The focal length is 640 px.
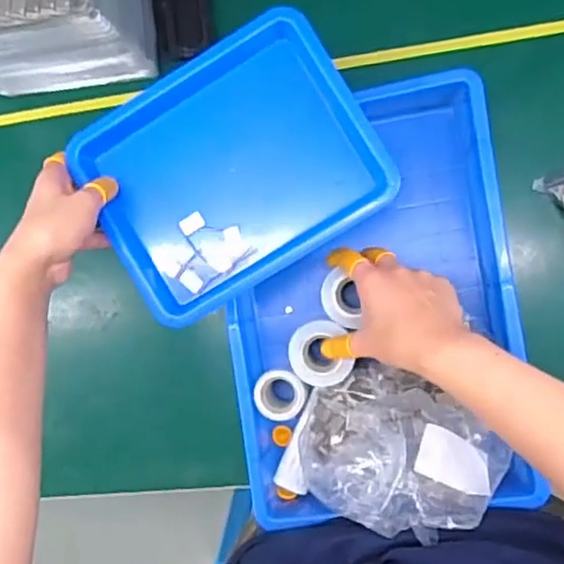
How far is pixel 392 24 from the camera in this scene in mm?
631

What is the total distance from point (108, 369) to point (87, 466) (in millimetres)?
99

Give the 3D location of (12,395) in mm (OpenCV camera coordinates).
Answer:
(-168, 71, 391)

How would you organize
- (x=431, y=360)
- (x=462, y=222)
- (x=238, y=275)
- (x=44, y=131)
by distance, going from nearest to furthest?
(x=431, y=360)
(x=238, y=275)
(x=462, y=222)
(x=44, y=131)

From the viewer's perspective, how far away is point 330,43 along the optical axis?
2.077ft

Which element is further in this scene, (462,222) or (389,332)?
(462,222)

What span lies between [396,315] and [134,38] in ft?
1.115

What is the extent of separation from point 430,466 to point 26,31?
18.60 inches

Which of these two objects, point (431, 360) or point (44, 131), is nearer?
point (431, 360)

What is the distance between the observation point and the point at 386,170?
0.486m

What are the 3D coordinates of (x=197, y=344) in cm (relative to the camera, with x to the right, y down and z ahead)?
(-8.8, 6.5, 66.6)

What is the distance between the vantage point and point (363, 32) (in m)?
0.631

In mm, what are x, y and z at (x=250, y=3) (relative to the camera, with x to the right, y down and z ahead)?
(-31, -276, 631)

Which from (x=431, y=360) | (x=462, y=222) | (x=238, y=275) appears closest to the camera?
(x=431, y=360)

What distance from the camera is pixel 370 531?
0.461m

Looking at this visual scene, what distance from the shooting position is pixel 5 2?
49.7 cm

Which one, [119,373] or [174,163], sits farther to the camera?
[119,373]

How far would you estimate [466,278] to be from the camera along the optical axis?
610 mm

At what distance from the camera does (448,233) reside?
2.012 ft

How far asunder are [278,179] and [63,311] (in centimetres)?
28.8

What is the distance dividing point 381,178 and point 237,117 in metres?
0.123

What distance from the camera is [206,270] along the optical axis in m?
0.517

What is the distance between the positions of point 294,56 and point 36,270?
0.250m
